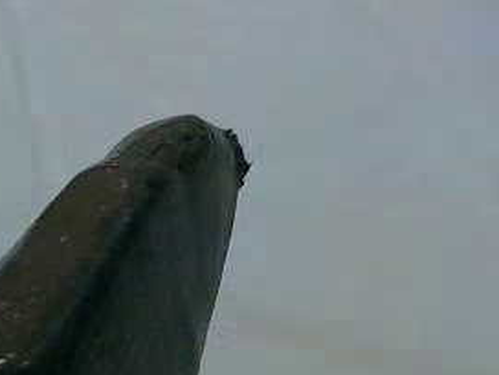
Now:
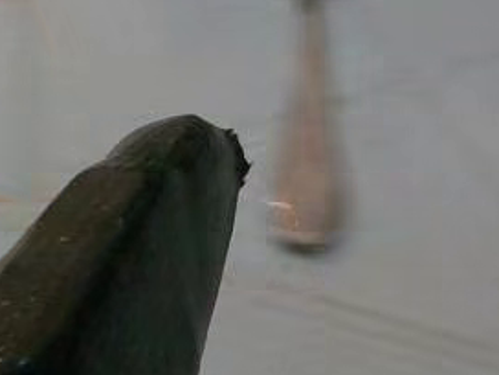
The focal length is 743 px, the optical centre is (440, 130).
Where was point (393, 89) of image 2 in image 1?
out of view
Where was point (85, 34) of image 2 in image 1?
out of view
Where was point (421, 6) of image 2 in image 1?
out of view
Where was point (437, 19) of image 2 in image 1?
out of view
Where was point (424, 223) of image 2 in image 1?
out of view
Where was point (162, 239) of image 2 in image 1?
on the gripper
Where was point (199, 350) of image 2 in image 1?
on the gripper
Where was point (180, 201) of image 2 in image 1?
on the gripper
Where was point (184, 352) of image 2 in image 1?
on the gripper
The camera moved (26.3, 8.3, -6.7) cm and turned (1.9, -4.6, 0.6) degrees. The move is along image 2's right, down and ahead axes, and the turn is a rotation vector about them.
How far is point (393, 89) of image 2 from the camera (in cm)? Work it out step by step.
Same point in image 1: out of view, so can't triangulate
Depth ≈ 21.4 cm
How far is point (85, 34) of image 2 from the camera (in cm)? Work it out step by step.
Same point in image 1: out of view, so can't triangulate
Depth ≈ 22.2 cm
